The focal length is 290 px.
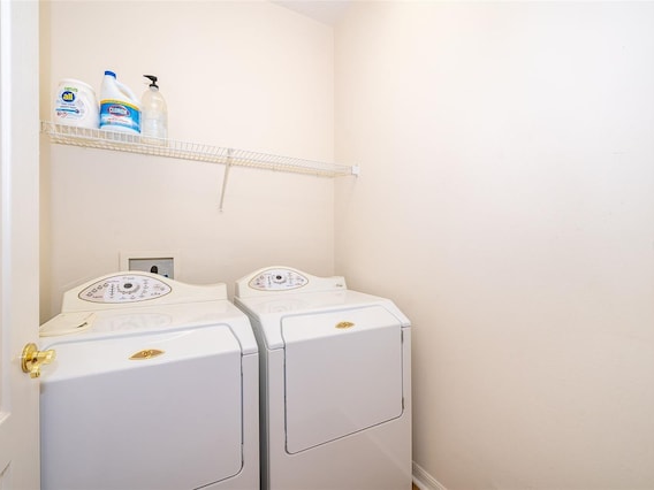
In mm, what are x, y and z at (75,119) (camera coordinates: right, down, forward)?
(-1063, -533, 1225)

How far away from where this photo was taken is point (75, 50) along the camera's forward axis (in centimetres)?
149

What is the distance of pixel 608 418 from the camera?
97cm

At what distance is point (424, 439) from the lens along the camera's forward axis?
1594 mm

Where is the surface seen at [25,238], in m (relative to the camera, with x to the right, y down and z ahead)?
(-0.78, -0.02, 0.75)

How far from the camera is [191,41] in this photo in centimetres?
177

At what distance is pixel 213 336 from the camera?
43.5 inches

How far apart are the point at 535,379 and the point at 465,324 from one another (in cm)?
32

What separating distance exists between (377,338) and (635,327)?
87cm

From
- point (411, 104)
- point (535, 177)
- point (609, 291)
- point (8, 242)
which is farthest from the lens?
point (411, 104)

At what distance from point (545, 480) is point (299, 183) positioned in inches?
78.5

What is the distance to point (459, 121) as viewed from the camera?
54.8 inches

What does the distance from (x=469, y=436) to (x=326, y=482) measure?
27.5 inches

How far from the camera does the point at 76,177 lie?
4.94 ft

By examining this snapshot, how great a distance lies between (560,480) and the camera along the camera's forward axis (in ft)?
3.52

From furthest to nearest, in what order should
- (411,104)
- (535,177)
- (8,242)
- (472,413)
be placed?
1. (411,104)
2. (472,413)
3. (535,177)
4. (8,242)

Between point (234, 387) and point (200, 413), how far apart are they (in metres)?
0.13

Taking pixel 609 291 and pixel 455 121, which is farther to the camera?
pixel 455 121

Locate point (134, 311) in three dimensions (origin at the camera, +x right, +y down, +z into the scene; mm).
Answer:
(-863, 296, 1297)

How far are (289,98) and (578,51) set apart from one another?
1.64 metres

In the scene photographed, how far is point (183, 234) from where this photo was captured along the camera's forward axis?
69.2 inches

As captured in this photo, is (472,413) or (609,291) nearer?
(609,291)

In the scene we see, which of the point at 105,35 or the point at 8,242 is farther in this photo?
the point at 105,35
